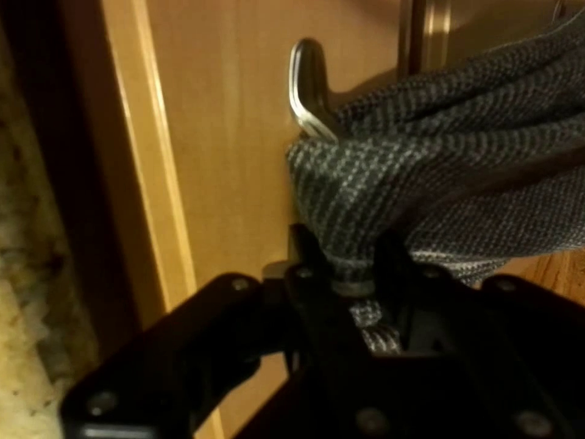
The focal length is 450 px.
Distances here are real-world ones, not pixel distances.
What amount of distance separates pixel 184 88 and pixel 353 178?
6.0 centimetres

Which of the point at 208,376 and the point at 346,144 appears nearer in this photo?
the point at 208,376

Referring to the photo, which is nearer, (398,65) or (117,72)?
(117,72)

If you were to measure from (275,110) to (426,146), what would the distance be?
0.174 ft

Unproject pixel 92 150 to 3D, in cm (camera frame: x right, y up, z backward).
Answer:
(-5.8, 2.0, -12.7)

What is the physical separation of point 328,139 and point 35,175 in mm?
95

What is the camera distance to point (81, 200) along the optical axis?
12.7 centimetres

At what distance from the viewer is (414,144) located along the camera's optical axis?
0.146m

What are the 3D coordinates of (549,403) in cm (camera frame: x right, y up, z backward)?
(4.2, -3.0, -7.6)

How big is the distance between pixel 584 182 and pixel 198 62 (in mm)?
176

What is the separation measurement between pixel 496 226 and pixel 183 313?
5.28 inches

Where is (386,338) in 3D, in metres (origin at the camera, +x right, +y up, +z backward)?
(0.035, -0.044, -0.169)

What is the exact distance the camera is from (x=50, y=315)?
10.8 cm

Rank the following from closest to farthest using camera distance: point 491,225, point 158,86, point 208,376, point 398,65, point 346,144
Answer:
point 208,376 → point 158,86 → point 346,144 → point 491,225 → point 398,65

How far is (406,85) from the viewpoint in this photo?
171 millimetres

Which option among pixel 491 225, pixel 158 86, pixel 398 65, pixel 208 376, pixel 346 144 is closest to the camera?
pixel 208 376

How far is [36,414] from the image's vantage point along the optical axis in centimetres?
11.3

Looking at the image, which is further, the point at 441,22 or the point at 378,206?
the point at 441,22

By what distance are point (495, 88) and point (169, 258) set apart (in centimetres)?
13.7

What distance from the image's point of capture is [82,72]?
0.386 feet

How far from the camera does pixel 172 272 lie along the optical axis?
15.3 cm

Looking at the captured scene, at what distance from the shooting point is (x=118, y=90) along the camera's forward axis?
124 mm

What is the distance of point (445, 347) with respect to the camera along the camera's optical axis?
0.098 m
